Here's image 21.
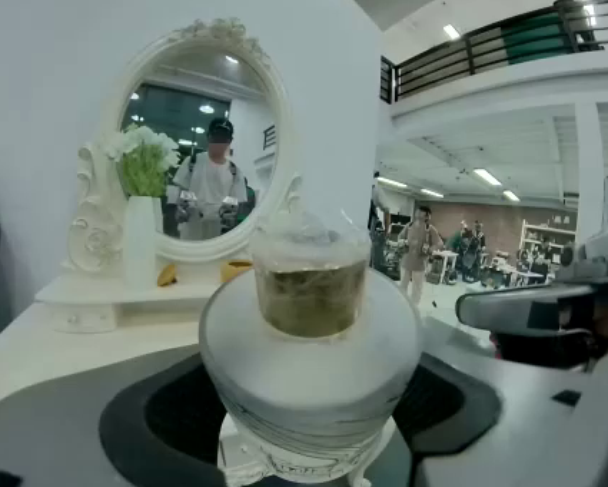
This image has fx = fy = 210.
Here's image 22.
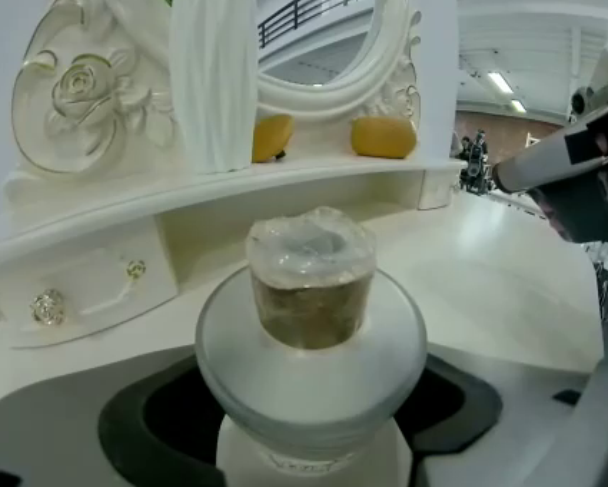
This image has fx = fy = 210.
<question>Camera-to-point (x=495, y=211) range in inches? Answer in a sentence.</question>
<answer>The distance from the camera to point (x=495, y=211) comes out to 15.1 inches.</answer>
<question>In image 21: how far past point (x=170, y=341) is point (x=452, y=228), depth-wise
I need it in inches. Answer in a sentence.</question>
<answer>Point (x=452, y=228) sits deeper in the scene than point (x=170, y=341), by 157.3 inches.</answer>
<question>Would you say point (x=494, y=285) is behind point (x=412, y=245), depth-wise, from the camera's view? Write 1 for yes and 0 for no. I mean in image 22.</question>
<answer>0</answer>
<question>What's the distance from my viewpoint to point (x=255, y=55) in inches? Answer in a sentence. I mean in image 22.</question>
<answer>The distance between the lens and point (x=255, y=55) is 5.5 inches.</answer>
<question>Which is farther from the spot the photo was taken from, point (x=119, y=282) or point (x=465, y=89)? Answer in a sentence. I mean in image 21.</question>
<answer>Out of point (x=119, y=282) and point (x=465, y=89), the one further from the camera is point (x=465, y=89).</answer>
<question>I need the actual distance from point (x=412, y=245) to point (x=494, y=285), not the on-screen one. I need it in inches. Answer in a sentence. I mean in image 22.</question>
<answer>Point (x=412, y=245) and point (x=494, y=285) sit about 4.0 inches from each other.</answer>
